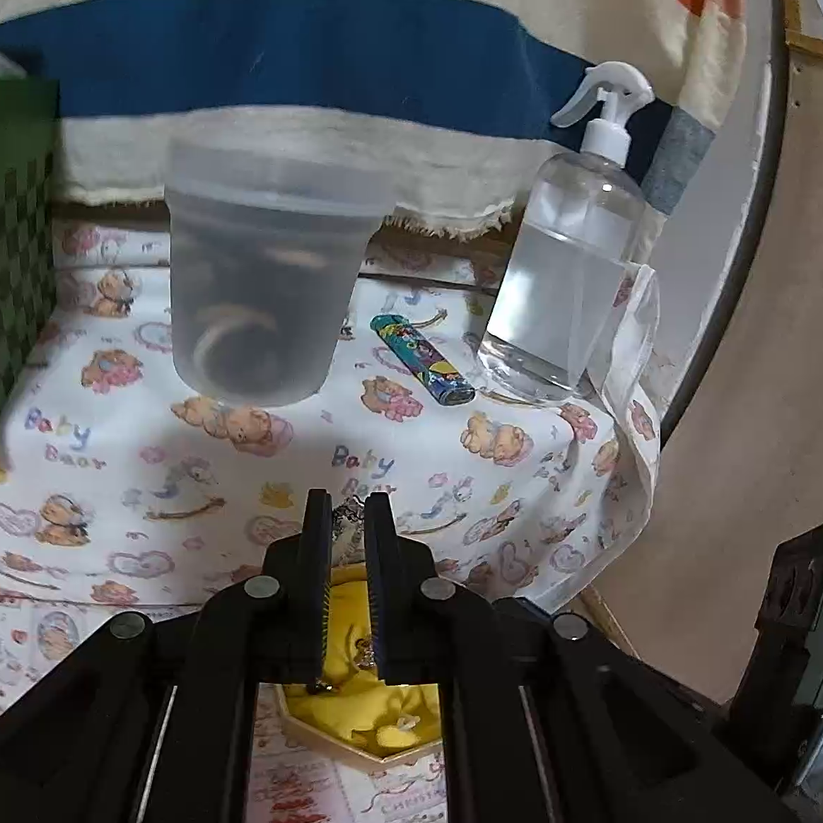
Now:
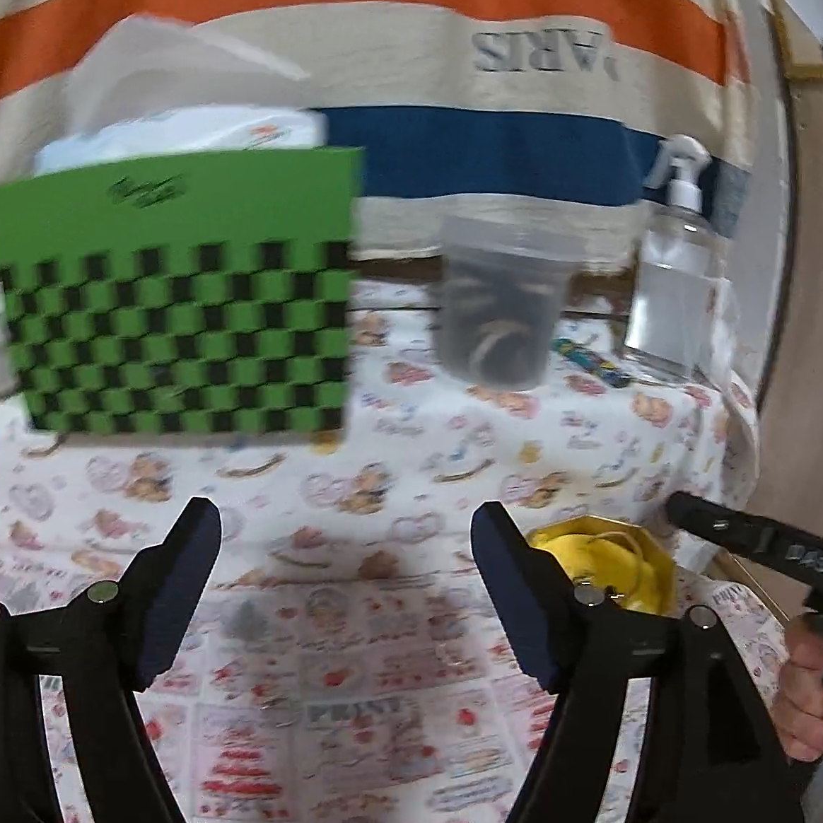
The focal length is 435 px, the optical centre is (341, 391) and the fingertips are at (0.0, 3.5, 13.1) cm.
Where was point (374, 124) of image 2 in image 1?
[114, 21]
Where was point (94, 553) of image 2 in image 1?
out of view
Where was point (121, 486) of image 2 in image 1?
out of view
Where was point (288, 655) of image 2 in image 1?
[16, 687]
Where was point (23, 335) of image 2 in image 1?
out of view
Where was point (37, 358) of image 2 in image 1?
out of view
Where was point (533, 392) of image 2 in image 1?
[292, 409]
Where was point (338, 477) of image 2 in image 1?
[20, 508]
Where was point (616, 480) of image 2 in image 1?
[431, 528]
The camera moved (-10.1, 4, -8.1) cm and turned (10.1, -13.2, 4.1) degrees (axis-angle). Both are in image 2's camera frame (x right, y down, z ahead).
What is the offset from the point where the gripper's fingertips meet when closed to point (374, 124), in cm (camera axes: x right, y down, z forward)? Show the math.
In image 1: (114, 21)
Lens distortion: too large to triangulate
Estimated depth ≈ 24.6 cm
Right of the camera ≈ 2.1 cm
Down from the camera ≈ -17.5 cm
From the fingertips = (right, down, depth) - fingertips = (2.1, -17.5, 24.6) - (0.0, 3.5, 13.1) = (2.1, -21.0, 11.5) cm
Between the fingers? no
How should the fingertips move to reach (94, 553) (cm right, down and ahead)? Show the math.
In image 1: out of view, so can't triangulate
Estimated depth ≈ 25.6 cm
Right of the camera ≈ -17.5 cm
Down from the camera ≈ 11.5 cm
From the fingertips = (right, down, depth) - fingertips = (-17.5, 11.5, 25.6) - (0.0, 3.5, 13.1) = (-17.5, 8.0, 12.5) cm
Between the fingers? no
